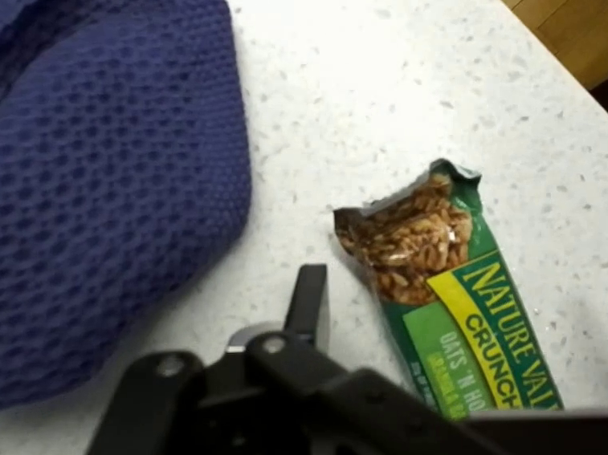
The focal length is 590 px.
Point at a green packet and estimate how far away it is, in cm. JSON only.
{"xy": [419, 239], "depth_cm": 17.8}
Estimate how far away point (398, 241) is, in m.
0.179
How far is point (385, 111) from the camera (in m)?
0.203
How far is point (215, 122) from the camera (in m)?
0.185
